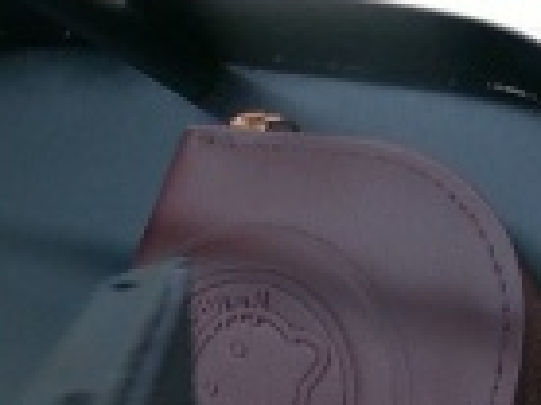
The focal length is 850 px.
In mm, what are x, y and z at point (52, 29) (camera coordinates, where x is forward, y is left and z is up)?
(257, 63, 50)

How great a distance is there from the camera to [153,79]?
0.689 feet

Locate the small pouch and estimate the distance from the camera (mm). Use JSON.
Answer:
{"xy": [356, 395], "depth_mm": 135}

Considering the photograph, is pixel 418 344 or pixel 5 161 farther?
pixel 5 161

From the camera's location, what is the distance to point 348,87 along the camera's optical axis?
7.52 inches

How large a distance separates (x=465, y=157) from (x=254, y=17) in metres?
0.055

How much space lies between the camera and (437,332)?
13.1 centimetres

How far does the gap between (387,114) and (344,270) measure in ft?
0.193

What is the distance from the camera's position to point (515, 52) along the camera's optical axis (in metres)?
0.151

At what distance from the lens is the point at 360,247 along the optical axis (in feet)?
0.450

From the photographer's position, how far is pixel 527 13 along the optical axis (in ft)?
0.581

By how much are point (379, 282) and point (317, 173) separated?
2.1 cm

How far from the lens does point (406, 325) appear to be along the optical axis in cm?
13.4

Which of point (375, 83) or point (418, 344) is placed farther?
point (375, 83)

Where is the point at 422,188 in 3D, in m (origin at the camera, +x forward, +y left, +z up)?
(0.140, -0.025, 0.002)

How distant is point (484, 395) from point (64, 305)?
0.416 ft

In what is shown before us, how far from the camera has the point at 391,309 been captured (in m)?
0.136

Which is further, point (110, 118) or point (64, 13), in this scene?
point (110, 118)
